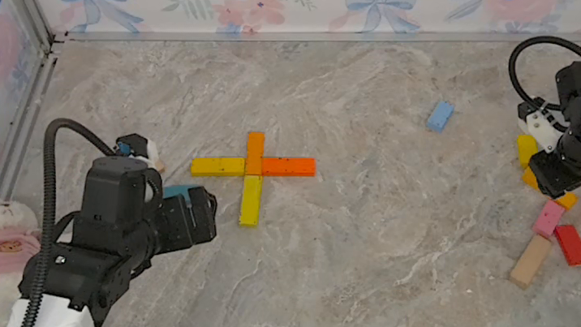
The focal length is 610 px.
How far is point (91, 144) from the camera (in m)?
0.687
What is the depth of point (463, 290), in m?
0.901
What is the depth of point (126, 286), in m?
0.601
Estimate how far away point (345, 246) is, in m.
0.949
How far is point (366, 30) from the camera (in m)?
1.256
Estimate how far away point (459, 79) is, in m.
1.166
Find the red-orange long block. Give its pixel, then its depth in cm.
(271, 165), 102.2 cm
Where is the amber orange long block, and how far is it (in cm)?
(257, 151), 104.8 cm
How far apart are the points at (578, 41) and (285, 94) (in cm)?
61.4
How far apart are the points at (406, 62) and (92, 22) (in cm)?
64.2
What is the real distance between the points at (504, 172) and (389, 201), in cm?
20.9
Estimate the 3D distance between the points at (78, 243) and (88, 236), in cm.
1.3
